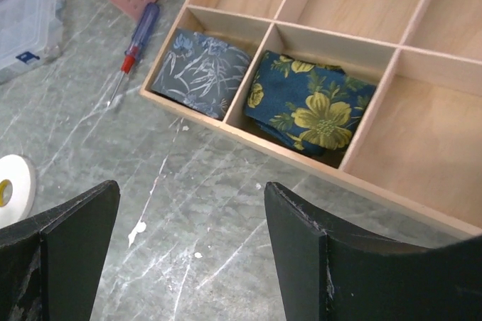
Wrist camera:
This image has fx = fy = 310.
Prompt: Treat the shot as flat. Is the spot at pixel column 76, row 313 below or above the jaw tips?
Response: Below.

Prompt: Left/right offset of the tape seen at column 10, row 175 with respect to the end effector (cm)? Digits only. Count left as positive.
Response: 29.1

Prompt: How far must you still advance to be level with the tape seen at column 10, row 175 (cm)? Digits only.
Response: 18.9

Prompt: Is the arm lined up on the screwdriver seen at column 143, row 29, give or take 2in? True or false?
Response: False.

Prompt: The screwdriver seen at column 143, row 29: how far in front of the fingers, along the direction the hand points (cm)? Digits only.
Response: 30.8

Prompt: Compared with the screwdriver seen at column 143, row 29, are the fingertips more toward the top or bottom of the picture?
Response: Bottom.

